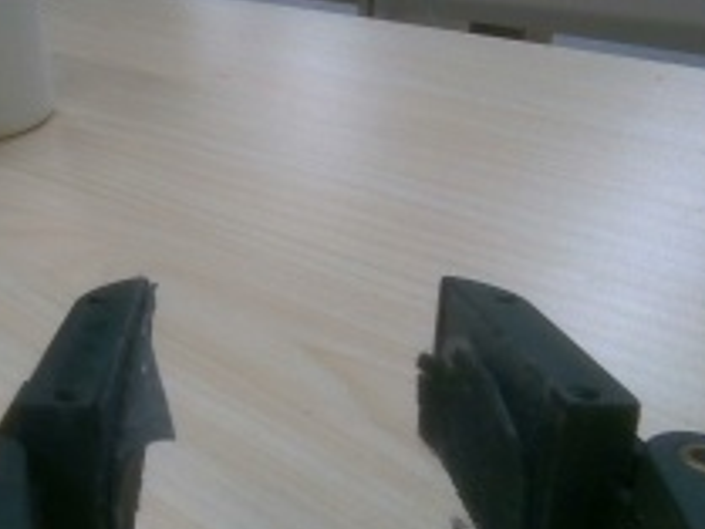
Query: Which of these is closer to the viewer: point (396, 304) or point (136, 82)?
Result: Point (396, 304)
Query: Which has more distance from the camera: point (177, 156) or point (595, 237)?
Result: Point (177, 156)
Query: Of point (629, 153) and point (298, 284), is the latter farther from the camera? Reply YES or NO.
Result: NO
